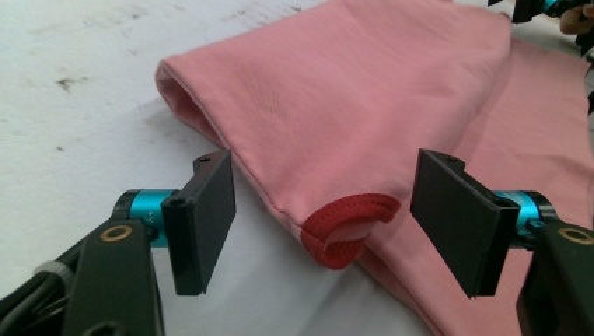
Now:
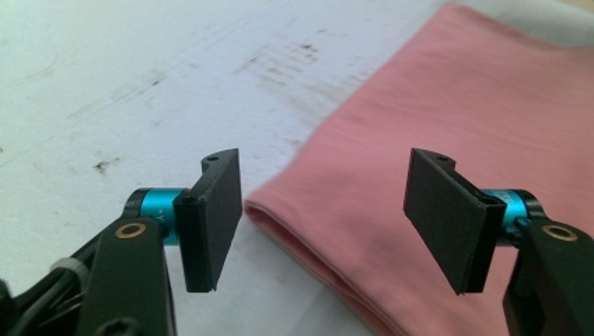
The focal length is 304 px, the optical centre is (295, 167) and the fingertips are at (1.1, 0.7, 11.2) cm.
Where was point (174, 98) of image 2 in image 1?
[155, 33]
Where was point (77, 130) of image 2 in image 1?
[39, 46]
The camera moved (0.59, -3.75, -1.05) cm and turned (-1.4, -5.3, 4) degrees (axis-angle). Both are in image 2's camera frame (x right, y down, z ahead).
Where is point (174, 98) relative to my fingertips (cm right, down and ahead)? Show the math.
In image 1: (155, 33)
Lens distortion: small
Corrected for the turn = (155, 33) rotated by (1.4, 5.3, -4) degrees = (178, 38)
Parallax in y = 38 − 98 = -60 px
Pixels from centre = 38 − 167 = -129 px
Depth = (focal length × move down − pixels from centre × move ahead) ÷ parallax = (304 × (-3.75) − (-129) × (-1.05)) ÷ (-60) = (-1140 − 135.45) ÷ (-60) = -1275.45 ÷ (-60) = 21.3 cm
Right of the camera = (x − centre x) × depth ÷ focal length = (174 − 295) × 21.3 ÷ 304 = -8.5 cm
Down from the camera = (y − centre y) × depth ÷ focal length = (98 − 167) × 21.3 ÷ 304 = -4.8 cm
Offset = (right, down, depth) − fingertips = (-8.5, -4.8, 21.3) − (1.1, 0.7, 11.2) = (-9.6, -5.5, 10.1) cm
Would closing now pinch that exact spot? no
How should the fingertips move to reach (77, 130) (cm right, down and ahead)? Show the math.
In image 1: (39, 46)
Lens distortion: small
Corrected for the turn = (39, 46) rotated by (1.4, 5.3, -4) degrees = (74, 62)
Parallax in y = 62 − 130 = -68 px
Pixels from centre = 62 − 167 = -105 px
Depth = (focal length × move down − pixels from centre × move ahead) ÷ parallax = (304 × (-3.75) − (-105) × (-1.05)) ÷ (-68) = (-1140 − 110.25) ÷ (-68) = -1250.25 ÷ (-68) = 18.4 cm
Right of the camera = (x − centre x) × depth ÷ focal length = (77 − 295) × 18.4 ÷ 304 = -13.2 cm
Down from the camera = (y − centre y) × depth ÷ focal length = (130 − 167) × 18.4 ÷ 304 = -2.2 cm
Offset = (right, down, depth) − fingertips = (-13.2, -2.2, 18.4) − (1.1, 0.7, 11.2) = (-14.3, -2.9, 7.2) cm
Would closing now pinch that exact spot? no
